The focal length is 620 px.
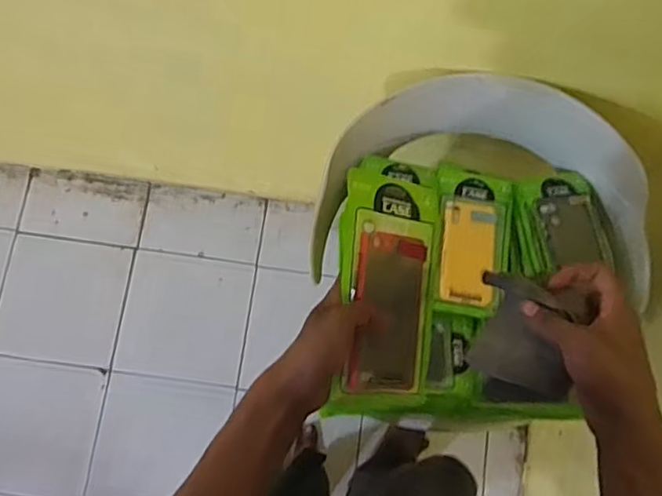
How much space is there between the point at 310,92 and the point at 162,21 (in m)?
0.365

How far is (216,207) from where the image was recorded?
157.3cm

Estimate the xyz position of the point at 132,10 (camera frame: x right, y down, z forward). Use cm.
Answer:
(-38.6, -46.2, 120.5)

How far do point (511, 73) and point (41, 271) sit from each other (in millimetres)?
1203

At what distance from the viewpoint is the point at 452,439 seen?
145.3 cm

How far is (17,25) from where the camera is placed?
1.131m

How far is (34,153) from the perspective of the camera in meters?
1.466

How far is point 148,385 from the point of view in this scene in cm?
148.5

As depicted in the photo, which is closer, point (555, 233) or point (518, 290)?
point (518, 290)

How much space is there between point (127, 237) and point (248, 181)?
33.0cm

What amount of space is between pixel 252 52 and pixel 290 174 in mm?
317

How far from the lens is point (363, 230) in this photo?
0.557 metres

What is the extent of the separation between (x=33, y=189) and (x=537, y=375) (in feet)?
4.606

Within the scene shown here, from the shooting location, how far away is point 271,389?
0.504 meters

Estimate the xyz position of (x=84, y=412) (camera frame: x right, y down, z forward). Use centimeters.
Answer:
(-58.1, 38.7, 145.7)

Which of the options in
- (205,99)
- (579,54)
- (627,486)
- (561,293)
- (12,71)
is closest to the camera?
(627,486)

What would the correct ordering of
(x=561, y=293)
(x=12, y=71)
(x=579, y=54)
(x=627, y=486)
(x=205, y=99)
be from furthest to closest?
1. (x=205, y=99)
2. (x=12, y=71)
3. (x=579, y=54)
4. (x=561, y=293)
5. (x=627, y=486)

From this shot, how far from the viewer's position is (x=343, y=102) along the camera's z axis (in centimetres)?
145.7

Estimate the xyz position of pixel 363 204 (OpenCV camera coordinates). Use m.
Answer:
(0.030, -0.040, 0.562)

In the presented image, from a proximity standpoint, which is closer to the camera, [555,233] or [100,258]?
[555,233]

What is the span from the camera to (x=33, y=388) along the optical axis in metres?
1.469

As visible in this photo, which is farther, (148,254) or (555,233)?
(148,254)

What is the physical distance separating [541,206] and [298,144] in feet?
2.499
